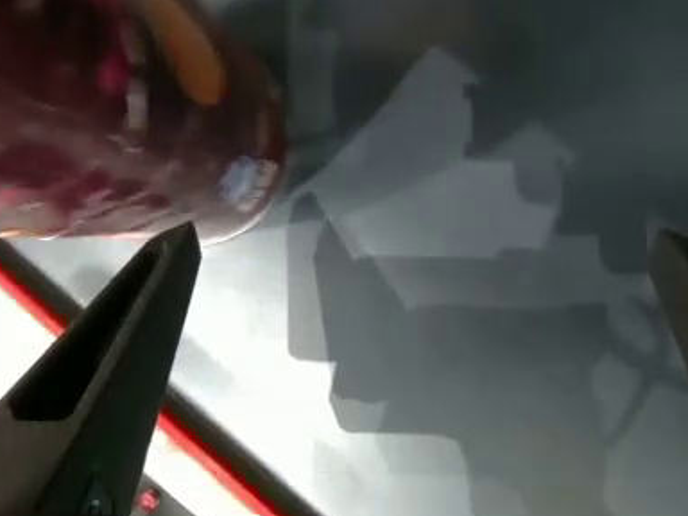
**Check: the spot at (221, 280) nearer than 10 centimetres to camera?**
No

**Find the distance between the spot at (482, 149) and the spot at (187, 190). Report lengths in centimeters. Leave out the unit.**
9.6

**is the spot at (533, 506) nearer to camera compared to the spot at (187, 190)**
No

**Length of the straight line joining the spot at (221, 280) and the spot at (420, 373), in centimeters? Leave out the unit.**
7.1

